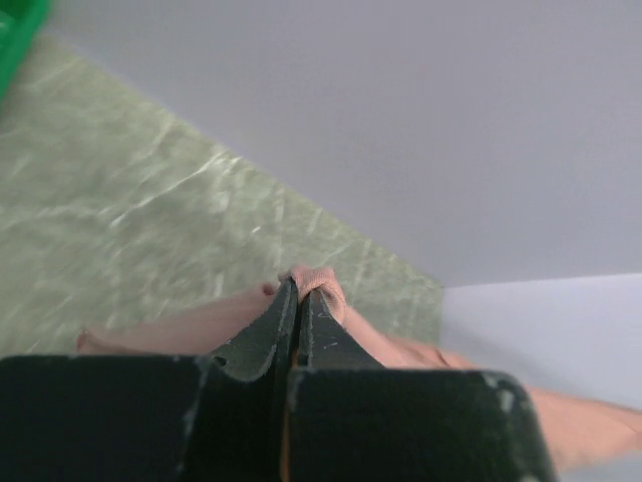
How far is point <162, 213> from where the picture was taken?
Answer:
~45.2 cm
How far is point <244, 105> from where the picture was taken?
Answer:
~45.5 cm
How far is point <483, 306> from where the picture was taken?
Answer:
~93.9 cm
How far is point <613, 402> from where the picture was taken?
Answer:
~72.3 cm
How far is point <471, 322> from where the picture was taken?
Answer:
~94.2 cm
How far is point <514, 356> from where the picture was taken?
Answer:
~85.6 cm
